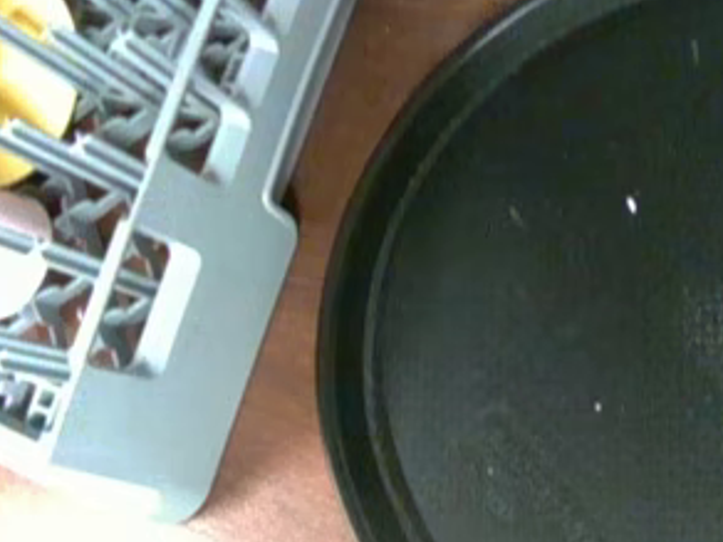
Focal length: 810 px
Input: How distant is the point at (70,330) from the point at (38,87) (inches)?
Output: 5.8 in
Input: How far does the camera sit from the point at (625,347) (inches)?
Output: 13.4 in
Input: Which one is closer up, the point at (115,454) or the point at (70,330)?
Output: the point at (115,454)
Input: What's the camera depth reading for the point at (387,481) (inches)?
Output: 14.7 in
